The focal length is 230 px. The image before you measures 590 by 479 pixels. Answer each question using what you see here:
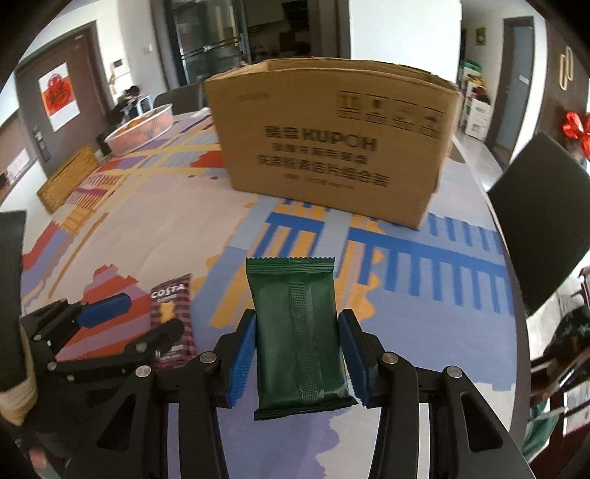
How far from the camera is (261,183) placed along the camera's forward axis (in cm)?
25.5

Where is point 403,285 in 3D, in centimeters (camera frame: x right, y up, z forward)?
(9.2, -2.7, 18.2)

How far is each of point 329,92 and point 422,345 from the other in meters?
0.208

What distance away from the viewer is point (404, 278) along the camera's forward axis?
7.32 inches

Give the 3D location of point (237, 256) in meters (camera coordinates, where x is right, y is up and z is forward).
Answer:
(-0.059, -0.003, 0.215)

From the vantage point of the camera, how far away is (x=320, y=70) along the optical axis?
5.02 inches

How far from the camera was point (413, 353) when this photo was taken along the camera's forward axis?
0.473ft

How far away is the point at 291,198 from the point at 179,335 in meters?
0.186

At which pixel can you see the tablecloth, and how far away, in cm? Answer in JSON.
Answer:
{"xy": [155, 224], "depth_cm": 26.0}

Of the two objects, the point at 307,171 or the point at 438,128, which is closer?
the point at 438,128

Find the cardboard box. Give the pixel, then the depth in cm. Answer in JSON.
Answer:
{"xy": [332, 136], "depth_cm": 17.3}

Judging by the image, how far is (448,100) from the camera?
0.106 metres

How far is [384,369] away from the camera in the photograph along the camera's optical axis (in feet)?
0.231

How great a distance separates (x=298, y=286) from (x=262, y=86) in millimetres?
166

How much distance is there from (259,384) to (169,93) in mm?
1149

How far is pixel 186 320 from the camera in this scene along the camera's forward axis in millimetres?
168

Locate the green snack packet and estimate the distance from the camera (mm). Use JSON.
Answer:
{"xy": [299, 329], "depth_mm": 111}

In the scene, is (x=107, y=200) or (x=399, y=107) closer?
(x=399, y=107)

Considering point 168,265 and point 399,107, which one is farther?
point 168,265

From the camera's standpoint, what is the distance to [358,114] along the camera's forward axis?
0.148 metres

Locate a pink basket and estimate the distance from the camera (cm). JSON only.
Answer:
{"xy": [142, 129], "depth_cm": 46.7}
